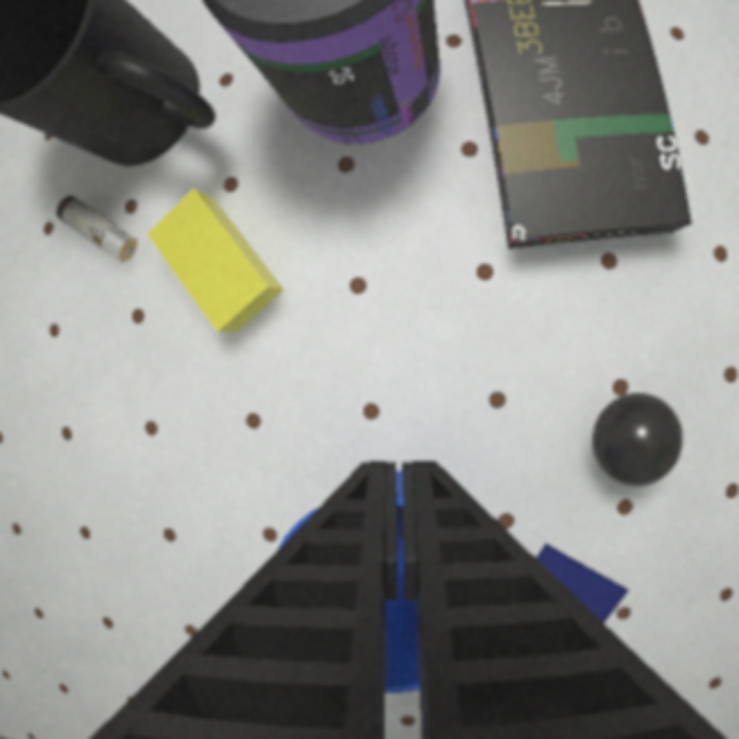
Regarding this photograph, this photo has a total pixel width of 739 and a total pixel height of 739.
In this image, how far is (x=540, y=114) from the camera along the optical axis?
21.3cm

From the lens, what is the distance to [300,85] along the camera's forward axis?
182 millimetres

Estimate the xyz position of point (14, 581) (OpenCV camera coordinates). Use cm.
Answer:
(-22.5, 13.3, 30.3)

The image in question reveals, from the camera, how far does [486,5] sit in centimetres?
21.2

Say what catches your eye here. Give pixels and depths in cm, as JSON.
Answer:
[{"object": "ball", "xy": [638, 438], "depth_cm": 20.5}, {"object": "mug", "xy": [82, 85], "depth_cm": 18.3}, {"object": "box", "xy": [565, 69], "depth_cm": 21.0}, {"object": "battery", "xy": [96, 230], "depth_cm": 25.9}, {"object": "block", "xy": [214, 261], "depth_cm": 24.0}]

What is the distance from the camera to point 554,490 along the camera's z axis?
0.249m

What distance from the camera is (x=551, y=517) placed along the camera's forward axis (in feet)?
0.820

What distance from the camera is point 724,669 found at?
0.789 feet

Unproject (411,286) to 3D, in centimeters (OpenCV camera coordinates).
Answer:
(1.8, -3.6, 25.2)

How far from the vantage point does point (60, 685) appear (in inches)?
12.00

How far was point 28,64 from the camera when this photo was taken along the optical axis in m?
0.212

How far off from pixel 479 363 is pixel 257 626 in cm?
19.2

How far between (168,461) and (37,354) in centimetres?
10.0

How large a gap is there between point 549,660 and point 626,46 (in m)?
0.241
